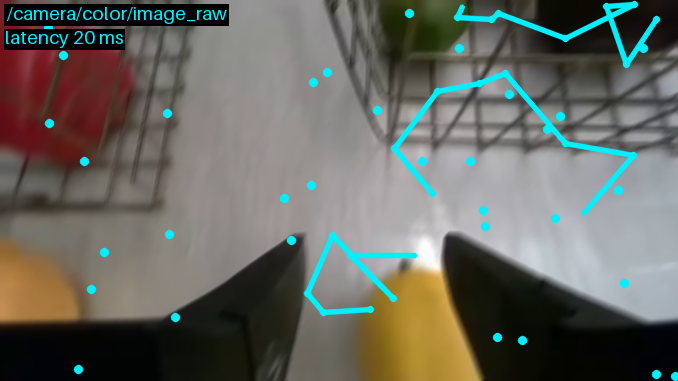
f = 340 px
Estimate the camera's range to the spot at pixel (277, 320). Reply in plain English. That's 7.4 cm.
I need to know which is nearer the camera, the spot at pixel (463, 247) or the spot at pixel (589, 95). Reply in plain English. The spot at pixel (463, 247), it seems.
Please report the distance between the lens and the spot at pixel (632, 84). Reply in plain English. Roughly 20.4 cm.
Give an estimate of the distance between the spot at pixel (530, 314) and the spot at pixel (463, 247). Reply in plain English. Around 3.0 cm.
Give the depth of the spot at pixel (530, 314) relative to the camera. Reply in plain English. It's about 6.4 cm away.
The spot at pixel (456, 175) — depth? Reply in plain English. The camera is 19.3 cm from the spot at pixel (456, 175).
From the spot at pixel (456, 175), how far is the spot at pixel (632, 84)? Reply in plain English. They're about 12.5 cm apart.
